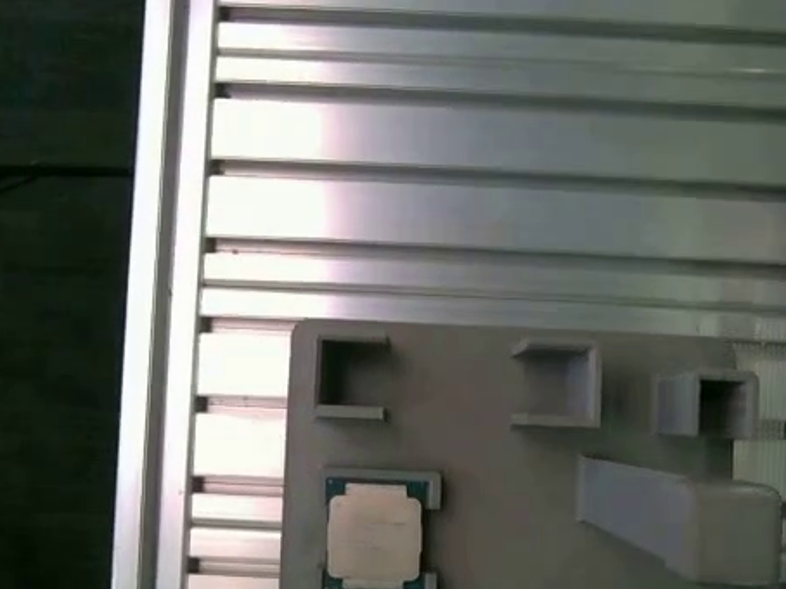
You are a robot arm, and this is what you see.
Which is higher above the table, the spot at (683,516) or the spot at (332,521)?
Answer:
Of the spot at (683,516) and the spot at (332,521), the spot at (683,516) is higher.
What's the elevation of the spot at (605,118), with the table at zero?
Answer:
Relative to the table, the height of the spot at (605,118) is 0.0 cm.
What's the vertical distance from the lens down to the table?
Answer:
The lens's height over the table is 33.9 cm.
